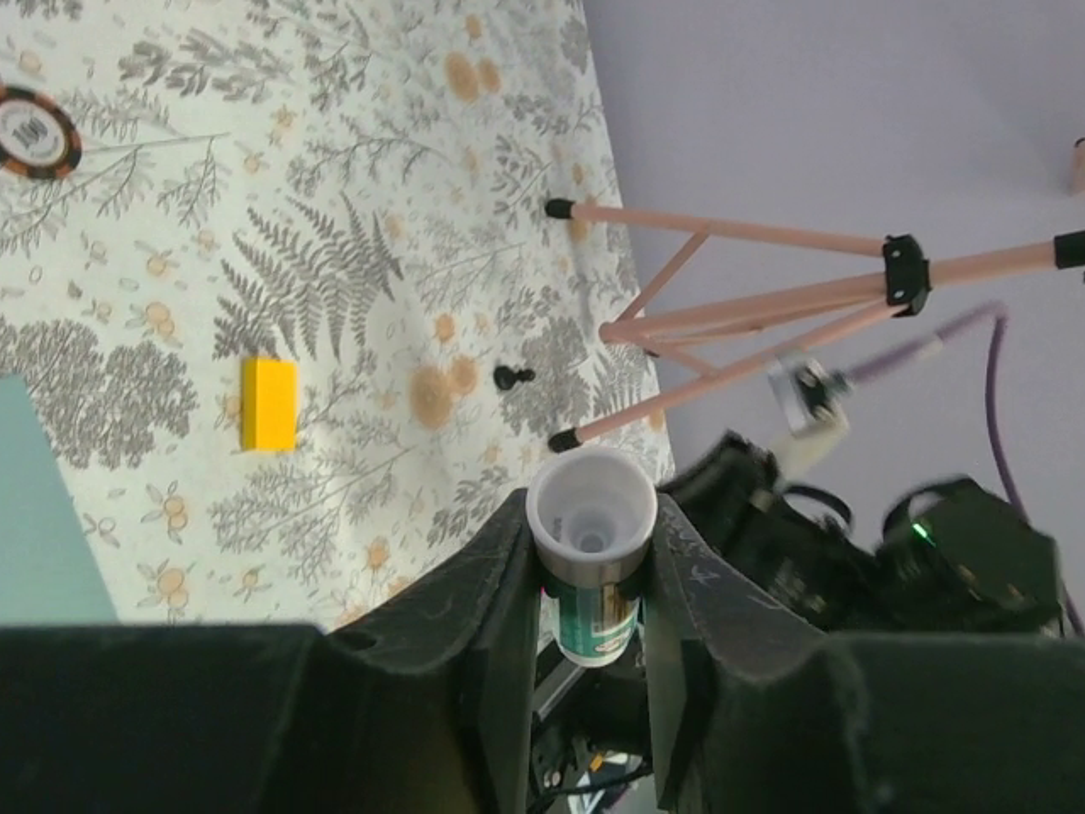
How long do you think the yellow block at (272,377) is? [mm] 49 mm
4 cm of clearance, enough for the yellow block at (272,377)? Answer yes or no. yes
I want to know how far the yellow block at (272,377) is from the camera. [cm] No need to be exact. 40 cm
